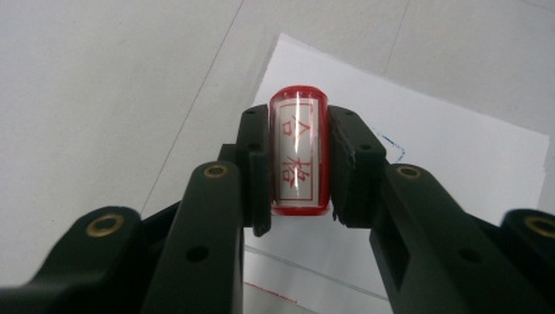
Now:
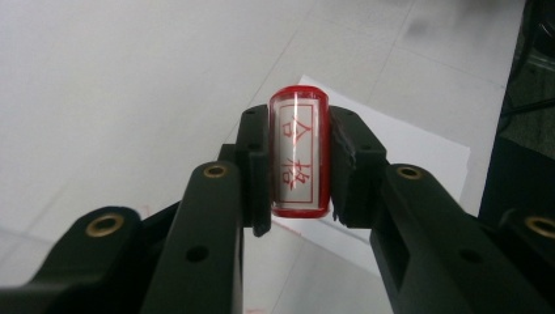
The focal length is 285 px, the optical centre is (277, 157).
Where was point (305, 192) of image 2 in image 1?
moved
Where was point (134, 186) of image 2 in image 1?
[29, 250]
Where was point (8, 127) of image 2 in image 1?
out of view
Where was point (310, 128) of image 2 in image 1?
moved
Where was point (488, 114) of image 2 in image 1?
out of view
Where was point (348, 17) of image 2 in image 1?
out of view
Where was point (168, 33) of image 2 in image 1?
out of view
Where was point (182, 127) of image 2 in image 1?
[95, 142]
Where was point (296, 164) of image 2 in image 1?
moved
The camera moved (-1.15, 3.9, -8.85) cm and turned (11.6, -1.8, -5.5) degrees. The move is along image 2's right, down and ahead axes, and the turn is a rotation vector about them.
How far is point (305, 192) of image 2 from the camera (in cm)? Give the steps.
In image 1: it moved, so can't triangulate
Estimated depth ~ 10.0 cm
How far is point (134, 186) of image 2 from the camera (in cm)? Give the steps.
In image 1: (29, 250)
Lens distortion: small
With the camera's turn undone = (29, 250) rotated by (-11.6, 1.8, 5.5) degrees = (14, 289)
Shift in x = 14 - 134 = -120 px
Pixels from centre = 14 - 277 = -263 px
Depth = (focal length * move right - pixels from centre * move ahead) / shift = (285 * (-1.15) - (-263) * (-8.85)) / (-120) = (-327.75 - 2327.55) / (-120) = -2655.3 / (-120) = 22.1 cm
